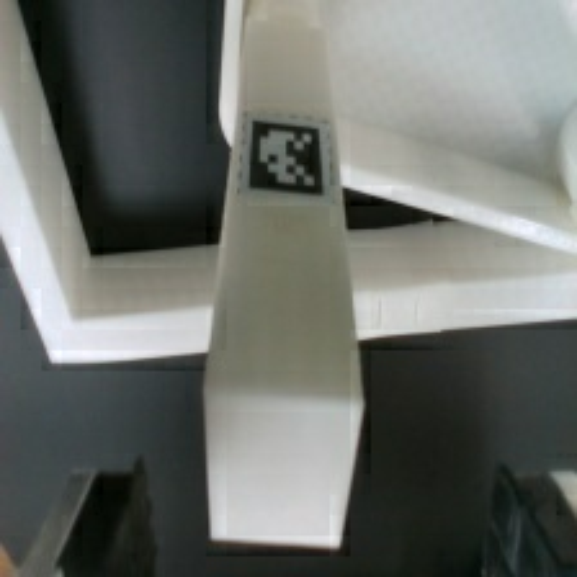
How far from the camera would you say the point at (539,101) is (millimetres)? Its depth is about 207 millimetres.
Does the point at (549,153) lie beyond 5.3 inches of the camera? Yes
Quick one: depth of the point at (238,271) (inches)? The depth is 3.7 inches.
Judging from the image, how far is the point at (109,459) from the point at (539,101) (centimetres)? 32.3 centimetres
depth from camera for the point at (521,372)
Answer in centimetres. Roughly 29.5 centimetres.
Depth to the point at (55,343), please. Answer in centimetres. Close to 22.6 centimetres.
